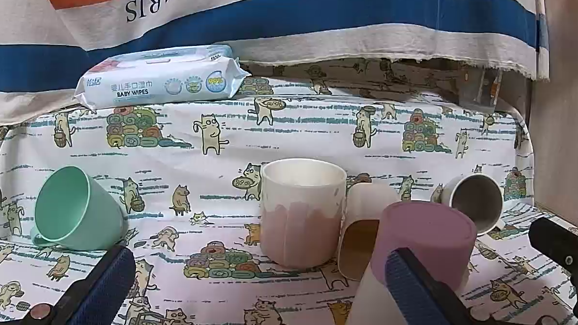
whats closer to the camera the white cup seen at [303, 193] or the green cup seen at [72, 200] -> the white cup
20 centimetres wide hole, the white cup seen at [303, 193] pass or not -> yes
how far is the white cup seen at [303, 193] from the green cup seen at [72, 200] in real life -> 26.9 centimetres
